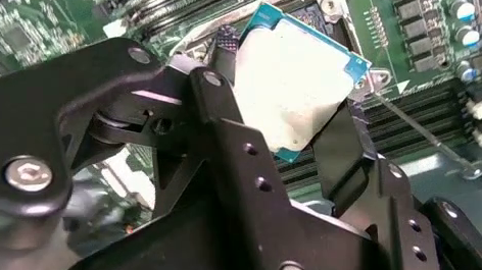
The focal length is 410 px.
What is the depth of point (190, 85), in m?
0.109
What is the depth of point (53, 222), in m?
0.061
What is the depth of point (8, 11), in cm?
20.6
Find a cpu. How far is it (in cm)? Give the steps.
Position in the image: (291, 84)
Edges: (236, 55), (333, 114)
Size in the image = √((333 - 236)² + (114 - 55)²) = 114 px
Physical size ≈ 4.2 cm
Distance = focal length × physical size / size in the image = 410 × 4.2 / 114 = 15.1 cm
